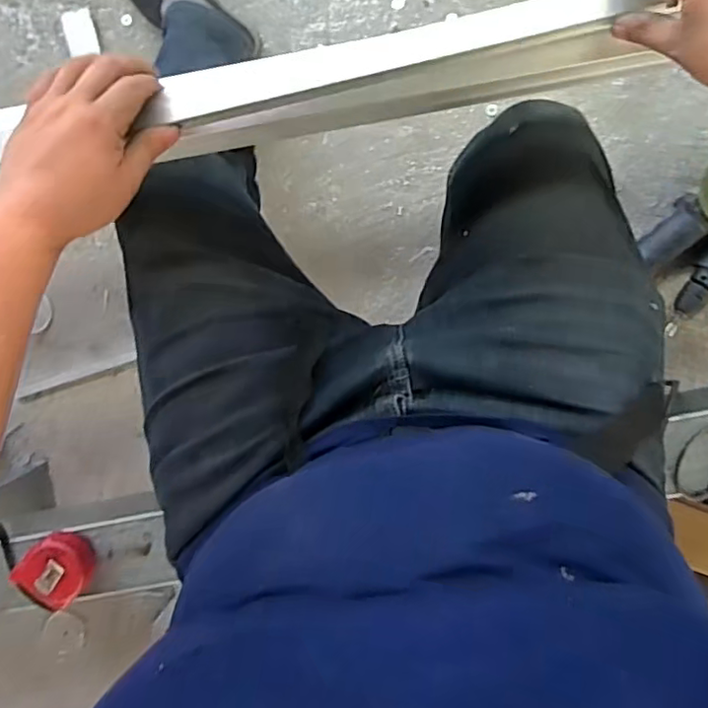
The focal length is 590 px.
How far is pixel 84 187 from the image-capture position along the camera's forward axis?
0.391m

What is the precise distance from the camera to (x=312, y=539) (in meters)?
0.351

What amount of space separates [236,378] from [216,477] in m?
0.081

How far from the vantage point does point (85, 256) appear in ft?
3.233

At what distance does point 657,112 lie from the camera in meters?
0.843

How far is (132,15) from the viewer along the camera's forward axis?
3.033 feet

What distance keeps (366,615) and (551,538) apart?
4.04 inches

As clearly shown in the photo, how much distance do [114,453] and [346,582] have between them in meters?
0.837

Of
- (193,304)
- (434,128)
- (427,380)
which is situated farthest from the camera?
(434,128)

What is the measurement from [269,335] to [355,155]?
0.491 meters

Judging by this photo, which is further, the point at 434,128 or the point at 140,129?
the point at 434,128

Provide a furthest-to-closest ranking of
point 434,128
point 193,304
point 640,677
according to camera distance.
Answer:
point 434,128
point 193,304
point 640,677

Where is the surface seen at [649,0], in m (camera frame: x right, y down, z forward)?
(0.210, -0.251, 0.375)

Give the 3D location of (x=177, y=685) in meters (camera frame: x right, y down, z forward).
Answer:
(-0.074, 0.136, 0.279)

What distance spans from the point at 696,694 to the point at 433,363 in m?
0.267

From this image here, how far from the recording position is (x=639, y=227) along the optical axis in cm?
89.5

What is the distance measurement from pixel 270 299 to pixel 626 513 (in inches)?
12.93

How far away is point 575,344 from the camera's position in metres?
0.476

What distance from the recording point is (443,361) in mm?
471

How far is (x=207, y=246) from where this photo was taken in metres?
0.602

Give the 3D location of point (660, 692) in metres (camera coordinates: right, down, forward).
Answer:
(0.113, 0.121, 0.238)

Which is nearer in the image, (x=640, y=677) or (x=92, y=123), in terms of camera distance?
(x=640, y=677)

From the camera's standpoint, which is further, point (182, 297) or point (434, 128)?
point (434, 128)
